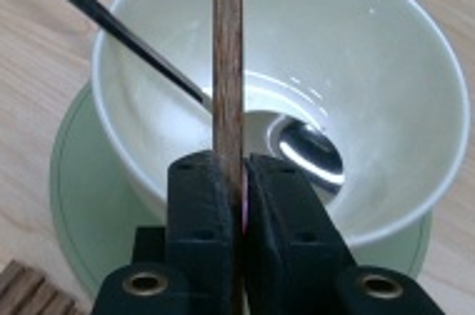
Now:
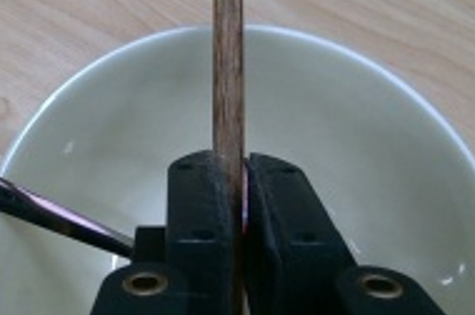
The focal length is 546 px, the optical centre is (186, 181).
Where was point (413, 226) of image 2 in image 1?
[398, 96]
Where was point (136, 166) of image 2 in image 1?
[192, 50]
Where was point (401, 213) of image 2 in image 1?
[390, 88]
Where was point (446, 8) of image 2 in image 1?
out of view
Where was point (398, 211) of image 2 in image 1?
[388, 87]
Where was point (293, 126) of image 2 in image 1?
[311, 27]
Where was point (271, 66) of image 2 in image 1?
out of view
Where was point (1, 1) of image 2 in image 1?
out of view
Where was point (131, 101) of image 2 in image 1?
out of view
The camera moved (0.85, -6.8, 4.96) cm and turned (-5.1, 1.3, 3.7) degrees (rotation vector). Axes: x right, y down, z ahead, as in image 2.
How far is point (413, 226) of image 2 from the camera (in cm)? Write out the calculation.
Same point in image 1: (398, 96)
Lens distortion: small
Without the rotation = (398, 96) rotated by (5.1, -1.3, -3.7) degrees = (380, 33)
Shift in y = 33 - 226 = -193 px
Pixels from centre = 33 - 181 = -148 px
Depth = (focal length × move down - pixels from centre × move ahead) / shift = (546 × (-6.8) - (-148) × 4.96) / (-193) = (-3712.8 - (-734.08)) / (-193) = -2978.72 / (-193) = 15.4 cm
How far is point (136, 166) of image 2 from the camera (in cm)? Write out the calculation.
Same point in image 1: (192, 50)
Lens distortion: small
Without the rotation = (192, 50) rotated by (5.1, -1.3, -3.7) degrees = (169, -2)
Shift in y = -2 - 166 = -168 px
Pixels from centre = -2 - 181 = -183 px
Depth = (focal length × move down - pixels from centre × move ahead) / shift = (546 × (-6.8) - (-183) × 4.96) / (-168) = (-3712.8 - (-907.68)) / (-168) = -2805.12 / (-168) = 16.7 cm
